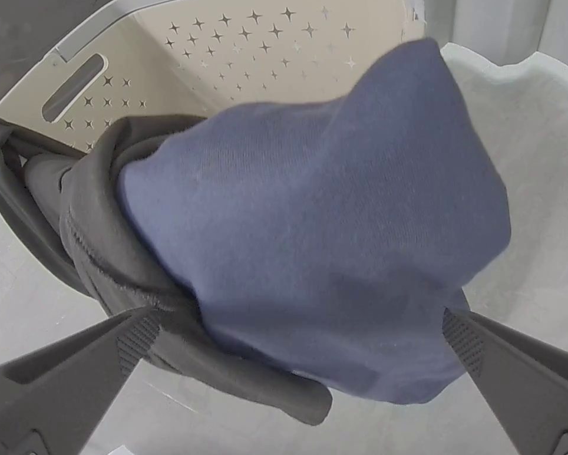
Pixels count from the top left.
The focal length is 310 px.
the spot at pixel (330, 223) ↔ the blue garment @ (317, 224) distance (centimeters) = 0.4
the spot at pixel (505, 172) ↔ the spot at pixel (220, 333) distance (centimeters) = 52.6
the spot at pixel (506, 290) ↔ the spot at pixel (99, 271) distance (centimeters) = 45.8
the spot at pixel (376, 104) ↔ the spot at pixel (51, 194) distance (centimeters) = 21.5
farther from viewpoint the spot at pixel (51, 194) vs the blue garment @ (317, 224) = spot at pixel (51, 194)
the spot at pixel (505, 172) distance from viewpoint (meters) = 0.441
